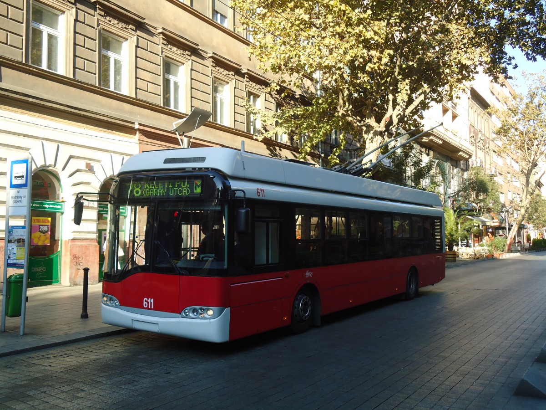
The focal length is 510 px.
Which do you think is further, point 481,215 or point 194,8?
point 481,215

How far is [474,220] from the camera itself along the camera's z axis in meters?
36.2

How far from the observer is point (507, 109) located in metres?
47.2

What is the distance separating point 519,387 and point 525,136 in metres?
46.1

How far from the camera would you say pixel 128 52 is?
17.0 metres

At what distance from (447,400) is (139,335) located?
5.36m

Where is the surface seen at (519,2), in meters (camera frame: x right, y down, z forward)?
(7.79, -6.38, 16.25)

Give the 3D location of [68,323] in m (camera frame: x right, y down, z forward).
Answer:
(-3.70, 2.15, 9.33)

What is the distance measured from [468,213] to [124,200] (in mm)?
39733

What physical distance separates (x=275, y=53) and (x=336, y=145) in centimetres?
1205

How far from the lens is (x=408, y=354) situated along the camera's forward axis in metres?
7.35

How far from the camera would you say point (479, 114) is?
6128cm

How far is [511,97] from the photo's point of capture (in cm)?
4584

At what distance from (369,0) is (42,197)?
40.4 ft

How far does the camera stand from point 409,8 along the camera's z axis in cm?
1702

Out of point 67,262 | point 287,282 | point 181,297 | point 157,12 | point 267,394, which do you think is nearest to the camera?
point 267,394

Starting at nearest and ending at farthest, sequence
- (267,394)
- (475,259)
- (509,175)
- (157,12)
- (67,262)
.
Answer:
(267,394)
(67,262)
(157,12)
(475,259)
(509,175)

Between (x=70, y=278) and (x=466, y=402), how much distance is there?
12.2 metres

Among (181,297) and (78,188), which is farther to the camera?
(78,188)

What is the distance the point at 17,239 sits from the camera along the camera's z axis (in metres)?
8.51

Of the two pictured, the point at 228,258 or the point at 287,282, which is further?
the point at 287,282

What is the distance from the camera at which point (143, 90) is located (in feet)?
56.9

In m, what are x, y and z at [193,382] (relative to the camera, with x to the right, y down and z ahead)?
(-0.92, 2.04, 5.93)
